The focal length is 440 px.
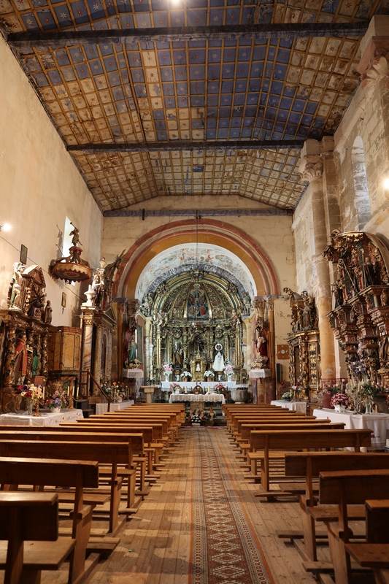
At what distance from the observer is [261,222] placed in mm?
19609

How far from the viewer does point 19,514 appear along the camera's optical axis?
2.22 meters

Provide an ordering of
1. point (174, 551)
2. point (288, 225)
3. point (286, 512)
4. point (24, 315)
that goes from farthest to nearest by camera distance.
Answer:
1. point (288, 225)
2. point (24, 315)
3. point (286, 512)
4. point (174, 551)

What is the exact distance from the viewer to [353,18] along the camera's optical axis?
10.1 m

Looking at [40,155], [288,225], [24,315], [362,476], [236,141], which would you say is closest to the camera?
[362,476]

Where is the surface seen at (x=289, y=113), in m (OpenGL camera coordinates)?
(2.94, 5.54, -13.73)

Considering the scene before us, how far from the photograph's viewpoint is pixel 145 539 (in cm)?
432

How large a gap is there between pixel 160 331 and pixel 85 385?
1152 cm

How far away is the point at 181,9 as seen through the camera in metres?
10.3

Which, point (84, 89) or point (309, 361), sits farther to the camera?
point (309, 361)

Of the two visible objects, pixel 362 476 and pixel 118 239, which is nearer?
pixel 362 476

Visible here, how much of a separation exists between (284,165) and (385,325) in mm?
9266

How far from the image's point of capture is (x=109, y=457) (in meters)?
4.43

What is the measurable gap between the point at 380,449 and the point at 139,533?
5.27m

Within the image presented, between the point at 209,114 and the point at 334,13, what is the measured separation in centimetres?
514

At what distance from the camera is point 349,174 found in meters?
12.5

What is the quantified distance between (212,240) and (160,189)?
3216mm

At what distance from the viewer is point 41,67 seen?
11.3m

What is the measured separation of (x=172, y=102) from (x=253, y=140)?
3031 millimetres

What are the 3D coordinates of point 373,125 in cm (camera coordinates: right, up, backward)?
(423, 394, -1047)

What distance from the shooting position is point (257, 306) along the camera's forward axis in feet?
62.7

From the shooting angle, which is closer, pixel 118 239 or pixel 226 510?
pixel 226 510

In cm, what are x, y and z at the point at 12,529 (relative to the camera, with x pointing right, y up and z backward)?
(-89, -117, -218)
